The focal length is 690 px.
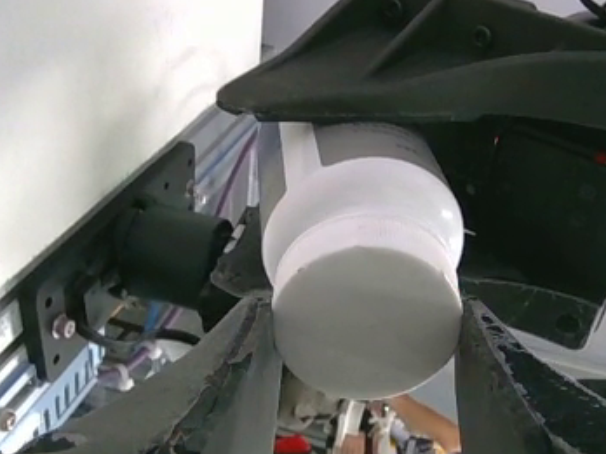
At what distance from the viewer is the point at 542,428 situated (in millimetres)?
74

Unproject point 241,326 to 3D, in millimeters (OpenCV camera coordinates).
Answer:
(-11, 17, 121)

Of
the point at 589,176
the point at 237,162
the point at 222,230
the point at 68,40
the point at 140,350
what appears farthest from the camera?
the point at 237,162

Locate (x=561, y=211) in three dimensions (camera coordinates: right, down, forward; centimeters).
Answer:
(8.3, -0.5, 21.3)

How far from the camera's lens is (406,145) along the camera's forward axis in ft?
0.557

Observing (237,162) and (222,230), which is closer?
(222,230)

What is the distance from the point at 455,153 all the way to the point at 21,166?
0.209 m

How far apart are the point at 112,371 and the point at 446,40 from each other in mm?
369

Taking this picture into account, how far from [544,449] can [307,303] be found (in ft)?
0.231

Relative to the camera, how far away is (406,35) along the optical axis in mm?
190

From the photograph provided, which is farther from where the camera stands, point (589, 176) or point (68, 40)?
point (68, 40)

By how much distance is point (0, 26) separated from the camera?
29.4 centimetres

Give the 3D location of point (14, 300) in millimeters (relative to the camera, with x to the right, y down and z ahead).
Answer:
(-144, 37, 356)

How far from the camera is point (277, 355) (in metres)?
0.111

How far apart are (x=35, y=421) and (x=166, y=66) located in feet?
0.756

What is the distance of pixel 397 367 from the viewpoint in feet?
0.458

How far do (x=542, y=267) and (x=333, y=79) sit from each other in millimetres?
98

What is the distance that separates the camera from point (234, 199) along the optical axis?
662 millimetres

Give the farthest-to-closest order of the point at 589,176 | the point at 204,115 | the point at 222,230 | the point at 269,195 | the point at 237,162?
the point at 237,162 → the point at 204,115 → the point at 222,230 → the point at 589,176 → the point at 269,195

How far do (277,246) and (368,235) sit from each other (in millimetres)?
28

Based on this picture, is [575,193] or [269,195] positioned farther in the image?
[575,193]

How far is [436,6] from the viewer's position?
196 mm

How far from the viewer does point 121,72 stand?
1.312 feet
